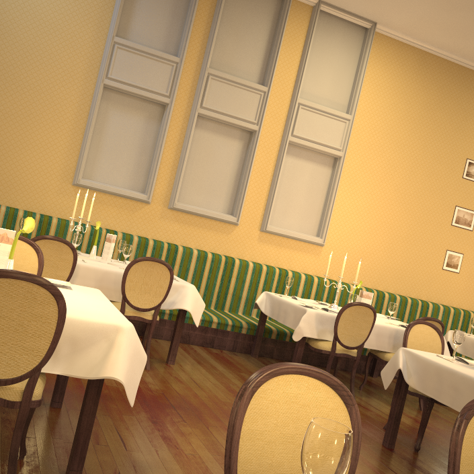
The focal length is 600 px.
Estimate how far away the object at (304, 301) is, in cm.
672.3
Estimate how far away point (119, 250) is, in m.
6.018
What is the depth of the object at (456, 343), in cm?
445.1
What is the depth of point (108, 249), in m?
5.620
